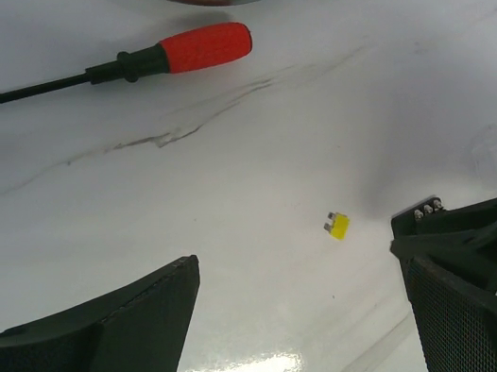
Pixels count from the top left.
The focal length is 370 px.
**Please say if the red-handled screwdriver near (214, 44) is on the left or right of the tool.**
left

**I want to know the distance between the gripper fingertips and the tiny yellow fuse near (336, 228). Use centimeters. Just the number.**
15.2

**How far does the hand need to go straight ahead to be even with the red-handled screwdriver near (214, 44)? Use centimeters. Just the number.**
13.7

